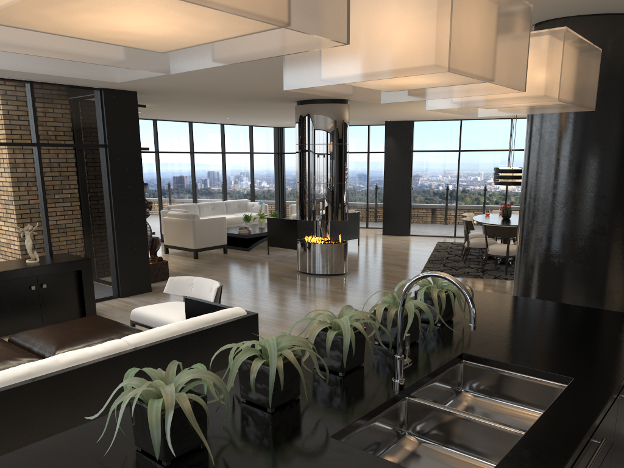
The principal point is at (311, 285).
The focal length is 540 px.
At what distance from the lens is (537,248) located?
3.88 meters

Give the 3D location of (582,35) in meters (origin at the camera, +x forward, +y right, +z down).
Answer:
(3.49, 1.75, -1.62)

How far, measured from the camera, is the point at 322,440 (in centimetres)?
151

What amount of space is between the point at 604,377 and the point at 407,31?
4.57 feet

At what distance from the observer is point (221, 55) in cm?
120

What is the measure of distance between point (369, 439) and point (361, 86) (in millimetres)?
1150

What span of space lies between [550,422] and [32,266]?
18.4 ft

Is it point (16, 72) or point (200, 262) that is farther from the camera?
point (200, 262)

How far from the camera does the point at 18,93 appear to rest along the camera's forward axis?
6.13 m

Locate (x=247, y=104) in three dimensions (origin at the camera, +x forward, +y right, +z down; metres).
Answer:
(8.87, -1.06, -2.99)

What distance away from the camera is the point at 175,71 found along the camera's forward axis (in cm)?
131

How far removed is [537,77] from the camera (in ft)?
6.59

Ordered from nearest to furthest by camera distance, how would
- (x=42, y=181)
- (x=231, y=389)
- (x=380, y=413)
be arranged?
(x=380, y=413)
(x=231, y=389)
(x=42, y=181)

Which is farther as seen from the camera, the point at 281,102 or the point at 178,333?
the point at 281,102

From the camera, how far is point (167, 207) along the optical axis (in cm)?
1218

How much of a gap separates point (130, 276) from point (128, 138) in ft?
6.10

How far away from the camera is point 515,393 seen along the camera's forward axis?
2082 mm

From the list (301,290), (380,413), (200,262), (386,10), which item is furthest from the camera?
(200,262)

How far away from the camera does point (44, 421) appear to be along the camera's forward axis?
9.20ft

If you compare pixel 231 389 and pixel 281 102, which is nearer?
pixel 231 389

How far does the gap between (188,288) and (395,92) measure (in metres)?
3.95

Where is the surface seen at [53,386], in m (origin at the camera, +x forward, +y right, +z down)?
(2.82, -1.35, 0.53)

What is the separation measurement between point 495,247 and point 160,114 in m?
6.93
